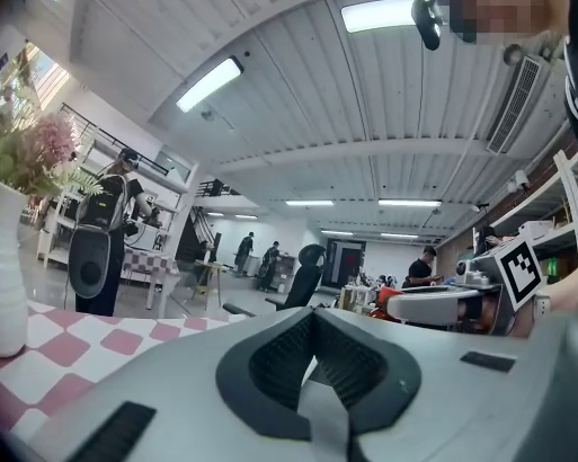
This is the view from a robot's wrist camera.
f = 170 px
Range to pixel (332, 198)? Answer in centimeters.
429.8 centimeters
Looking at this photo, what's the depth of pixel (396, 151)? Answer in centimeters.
193.4 centimeters
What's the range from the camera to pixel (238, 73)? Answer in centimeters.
125.4 centimeters
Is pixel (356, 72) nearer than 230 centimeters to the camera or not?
yes
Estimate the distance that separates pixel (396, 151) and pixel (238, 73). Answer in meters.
2.164 meters
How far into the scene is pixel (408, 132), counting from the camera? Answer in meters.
1.732 meters
